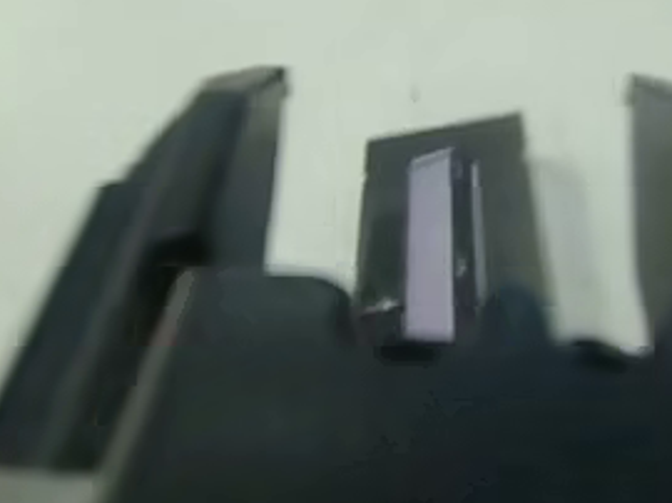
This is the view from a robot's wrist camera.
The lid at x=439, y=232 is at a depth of 8.2 inches.
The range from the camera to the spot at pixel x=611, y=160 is 8.9 inches.
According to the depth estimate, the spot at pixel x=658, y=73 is 9.4 inches from the camera.
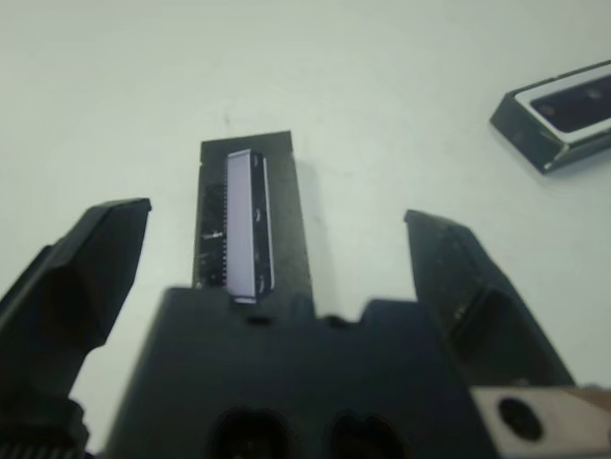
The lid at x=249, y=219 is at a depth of 5.9 inches.
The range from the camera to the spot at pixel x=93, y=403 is 5.1 inches.
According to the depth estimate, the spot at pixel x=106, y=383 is 5.3 inches from the camera.
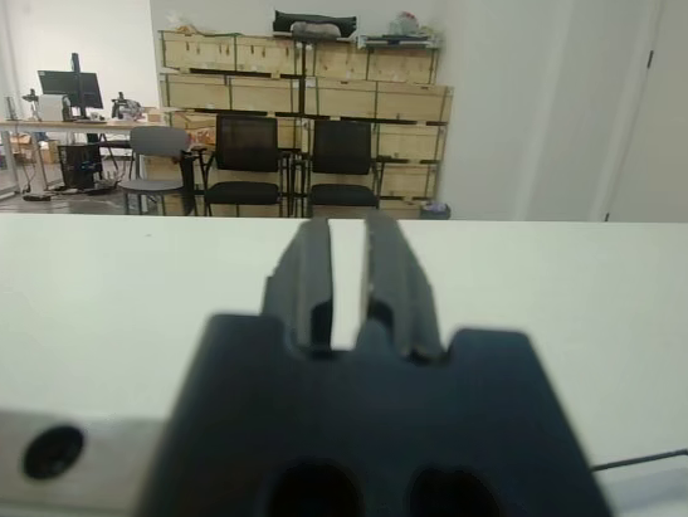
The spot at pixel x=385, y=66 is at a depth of 99.1 inches.
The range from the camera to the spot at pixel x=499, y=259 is 20.4 inches.
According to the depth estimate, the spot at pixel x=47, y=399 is 9.5 inches from the camera.
